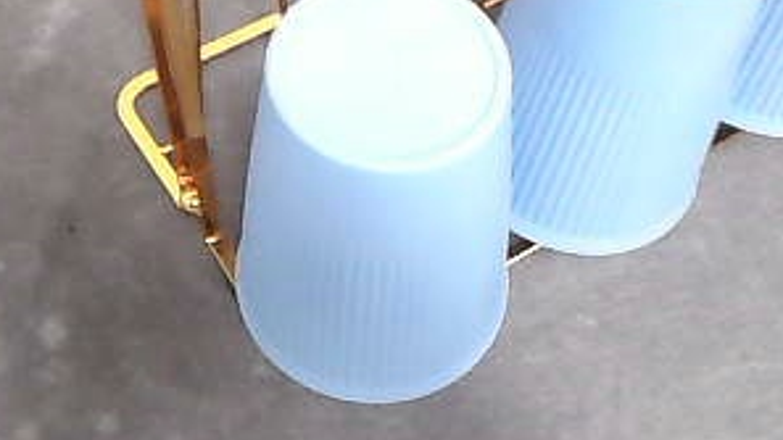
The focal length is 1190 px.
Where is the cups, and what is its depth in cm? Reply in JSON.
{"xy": [373, 217], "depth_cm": 25.3}
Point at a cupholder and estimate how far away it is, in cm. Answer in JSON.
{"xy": [177, 6], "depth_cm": 30.5}
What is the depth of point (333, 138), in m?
0.24
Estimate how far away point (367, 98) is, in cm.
25.0
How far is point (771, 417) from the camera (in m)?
0.41
